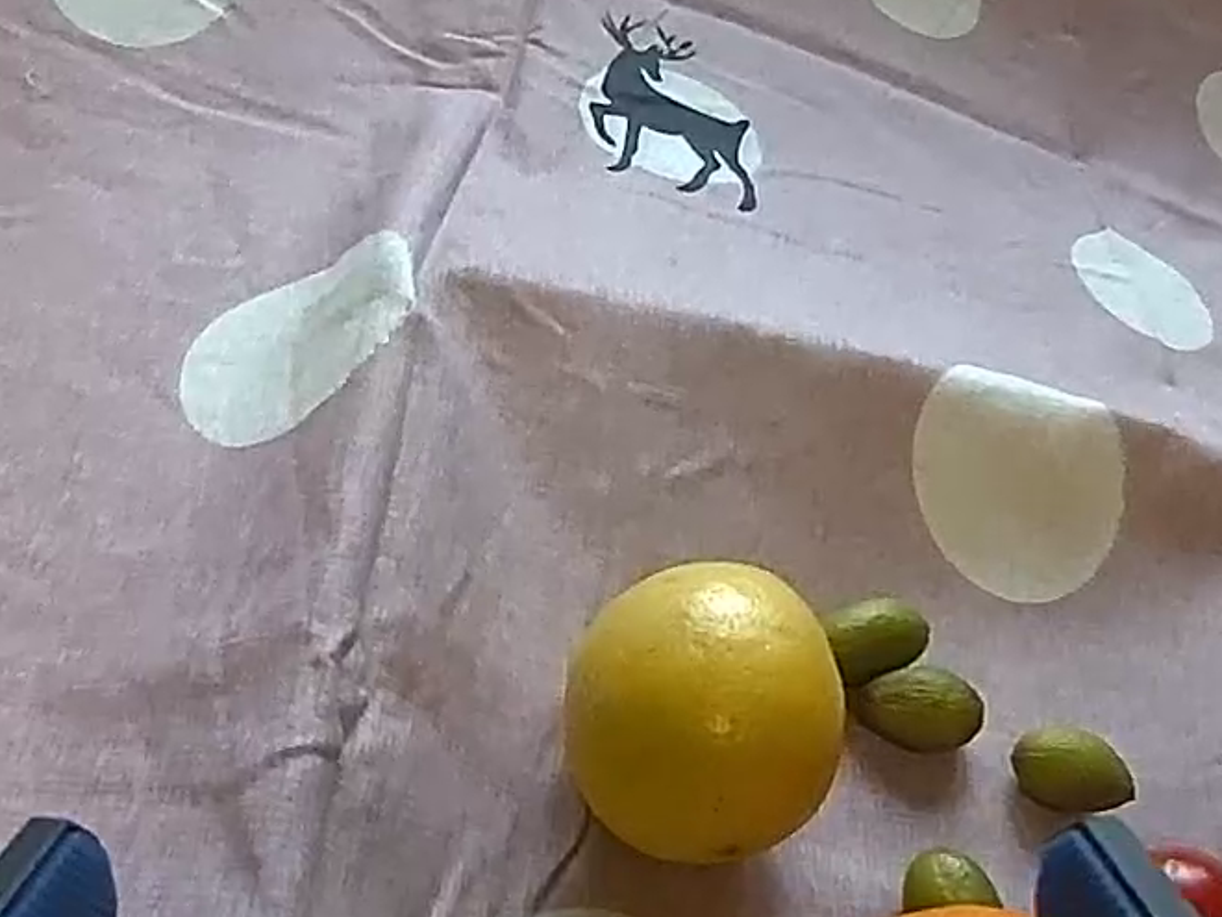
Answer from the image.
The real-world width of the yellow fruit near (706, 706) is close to 49 mm.
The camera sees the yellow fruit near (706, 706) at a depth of 184 mm.
